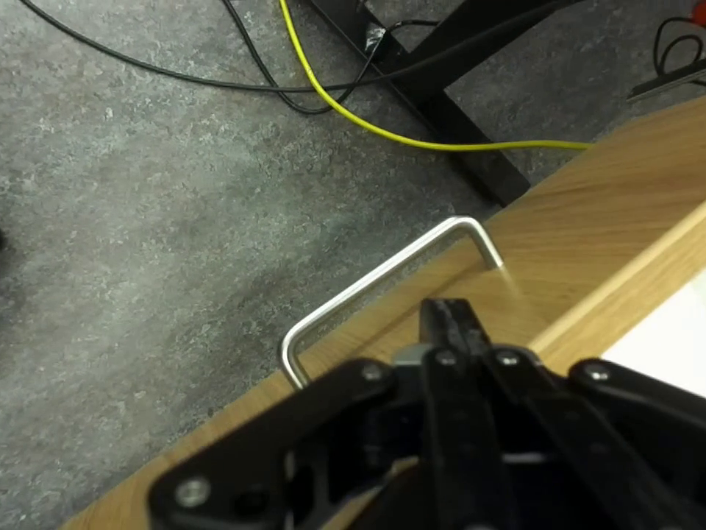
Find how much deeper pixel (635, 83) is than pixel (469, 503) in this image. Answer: 1134 mm
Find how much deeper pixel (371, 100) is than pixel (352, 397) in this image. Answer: 895 mm
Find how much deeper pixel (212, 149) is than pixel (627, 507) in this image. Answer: 862 mm
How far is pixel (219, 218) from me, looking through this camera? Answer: 940 mm
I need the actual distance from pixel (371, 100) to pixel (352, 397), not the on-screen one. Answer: 956 mm
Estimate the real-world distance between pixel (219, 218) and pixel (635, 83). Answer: 954 mm
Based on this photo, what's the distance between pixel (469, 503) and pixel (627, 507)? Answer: 22 mm
